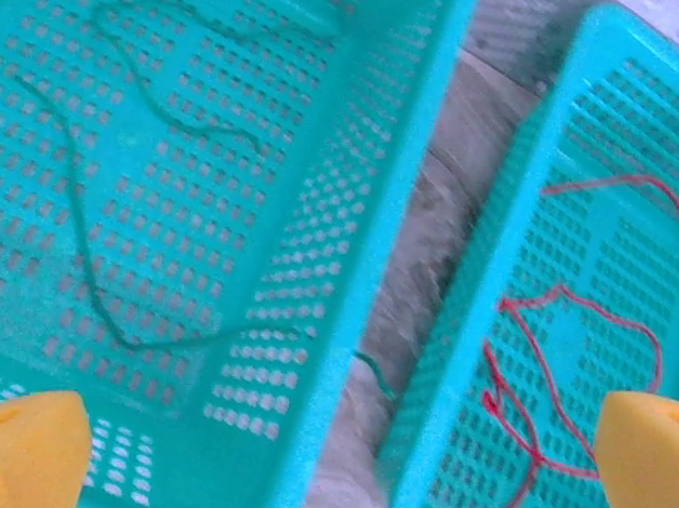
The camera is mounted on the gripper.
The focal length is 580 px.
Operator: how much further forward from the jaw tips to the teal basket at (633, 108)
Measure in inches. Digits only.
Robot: 12.9
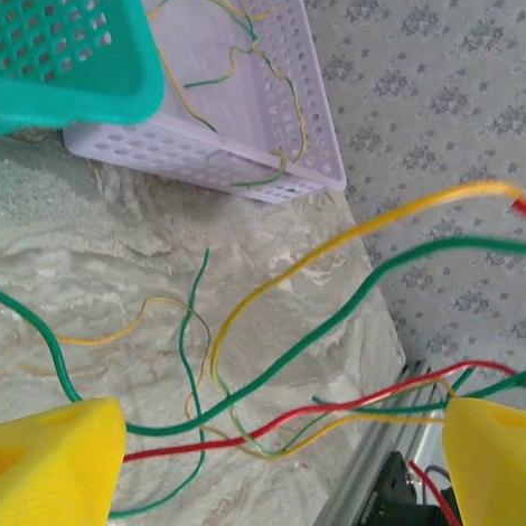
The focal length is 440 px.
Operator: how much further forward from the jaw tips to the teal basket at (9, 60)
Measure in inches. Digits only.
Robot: 8.0
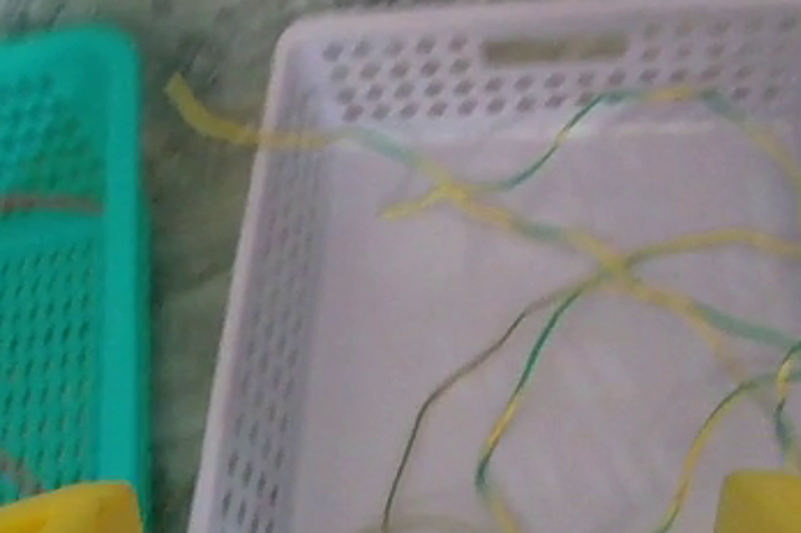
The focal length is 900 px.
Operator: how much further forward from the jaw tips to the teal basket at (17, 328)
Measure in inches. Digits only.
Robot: 12.0
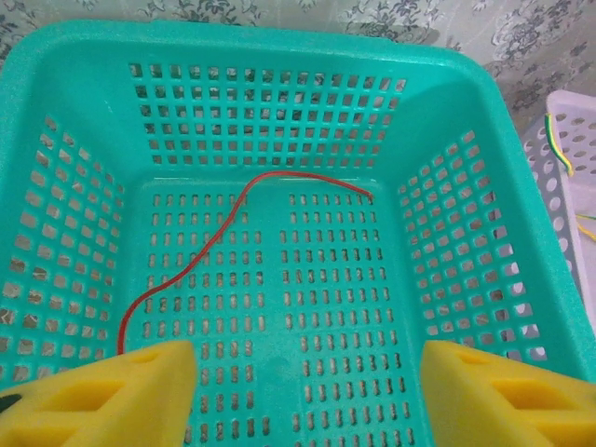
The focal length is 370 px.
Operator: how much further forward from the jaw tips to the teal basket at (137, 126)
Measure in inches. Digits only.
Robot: 6.5
